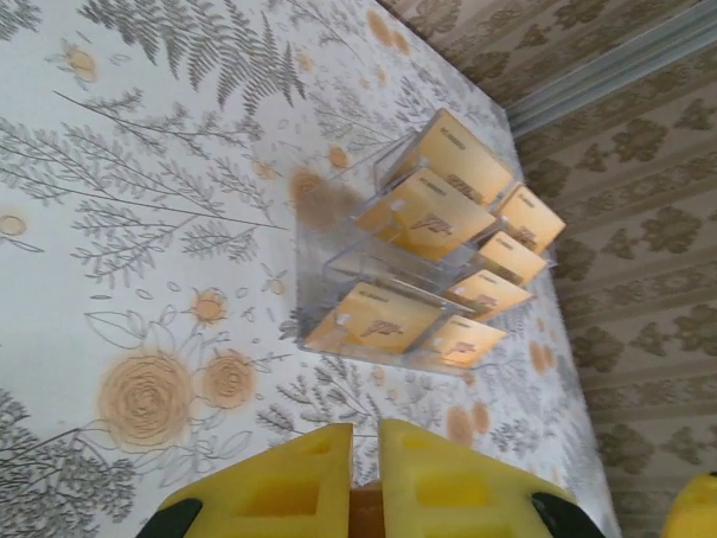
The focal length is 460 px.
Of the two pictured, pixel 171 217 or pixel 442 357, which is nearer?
pixel 171 217

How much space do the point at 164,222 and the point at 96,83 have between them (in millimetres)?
74

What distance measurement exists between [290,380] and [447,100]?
1.448 ft

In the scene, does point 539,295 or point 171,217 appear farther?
point 539,295

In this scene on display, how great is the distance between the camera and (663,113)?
655mm

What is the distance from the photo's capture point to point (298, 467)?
72 mm

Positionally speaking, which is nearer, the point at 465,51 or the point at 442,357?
the point at 442,357

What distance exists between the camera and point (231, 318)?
9.63 inches

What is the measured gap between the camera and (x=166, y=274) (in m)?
0.224

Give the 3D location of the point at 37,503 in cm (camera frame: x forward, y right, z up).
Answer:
(16.0, -11.4, -8.3)

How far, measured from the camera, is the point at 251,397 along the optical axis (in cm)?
23.9

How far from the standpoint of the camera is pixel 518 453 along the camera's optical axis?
1.454 ft

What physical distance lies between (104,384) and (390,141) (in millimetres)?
327

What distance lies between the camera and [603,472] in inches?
25.70

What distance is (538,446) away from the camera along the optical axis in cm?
48.3

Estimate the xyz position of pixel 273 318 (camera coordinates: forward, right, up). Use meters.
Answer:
(0.266, -0.049, -0.028)

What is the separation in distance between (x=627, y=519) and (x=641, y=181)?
47.5cm

